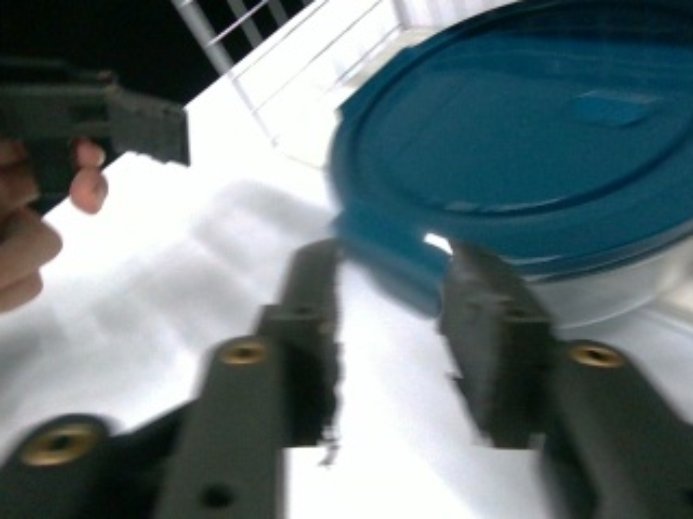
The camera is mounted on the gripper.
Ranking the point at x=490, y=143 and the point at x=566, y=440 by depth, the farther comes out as the point at x=490, y=143.
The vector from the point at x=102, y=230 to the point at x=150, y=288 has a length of 11 cm.
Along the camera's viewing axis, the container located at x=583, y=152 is 15 cm out.
